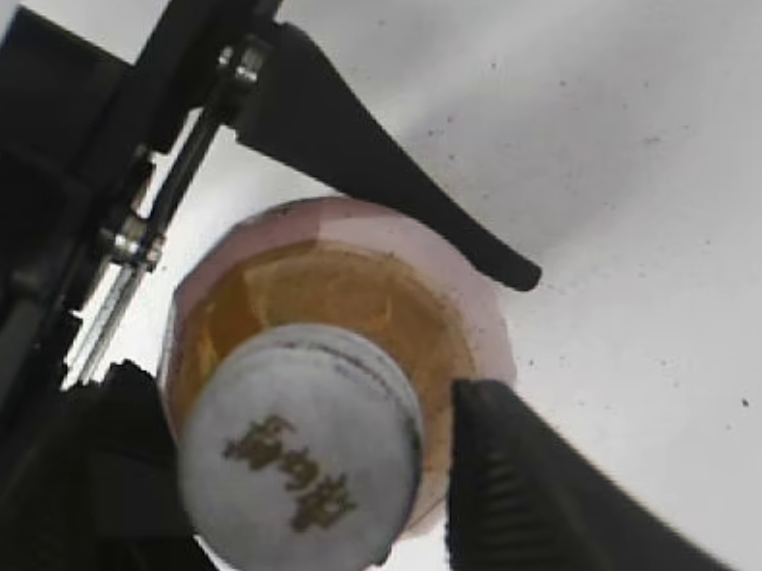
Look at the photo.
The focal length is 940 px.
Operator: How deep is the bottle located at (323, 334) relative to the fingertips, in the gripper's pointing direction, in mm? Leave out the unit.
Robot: 6
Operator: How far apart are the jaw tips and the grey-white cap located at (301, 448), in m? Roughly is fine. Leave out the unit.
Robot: 0.01
